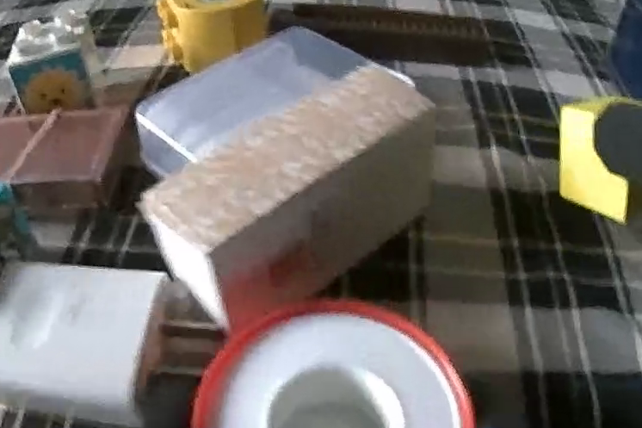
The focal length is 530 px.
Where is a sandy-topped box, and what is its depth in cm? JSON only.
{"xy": [297, 195], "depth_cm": 11.5}
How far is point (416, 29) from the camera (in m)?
0.217
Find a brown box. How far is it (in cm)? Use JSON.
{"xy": [40, 156], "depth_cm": 15.7}
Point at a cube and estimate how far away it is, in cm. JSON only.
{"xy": [595, 163], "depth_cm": 12.8}
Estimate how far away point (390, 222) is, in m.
0.152
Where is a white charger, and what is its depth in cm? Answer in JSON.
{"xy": [65, 342], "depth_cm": 11.1}
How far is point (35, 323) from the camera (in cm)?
11.3
